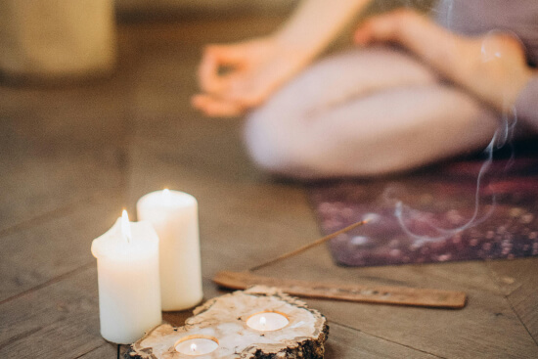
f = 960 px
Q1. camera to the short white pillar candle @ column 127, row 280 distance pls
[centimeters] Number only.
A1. 79.9

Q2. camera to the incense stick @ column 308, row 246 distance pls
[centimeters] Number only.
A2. 95.8

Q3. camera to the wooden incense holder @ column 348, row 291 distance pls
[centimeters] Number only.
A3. 88.6

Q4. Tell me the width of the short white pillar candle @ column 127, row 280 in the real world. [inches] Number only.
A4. 2.0

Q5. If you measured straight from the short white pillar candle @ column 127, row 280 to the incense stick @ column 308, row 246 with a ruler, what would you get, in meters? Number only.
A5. 0.225

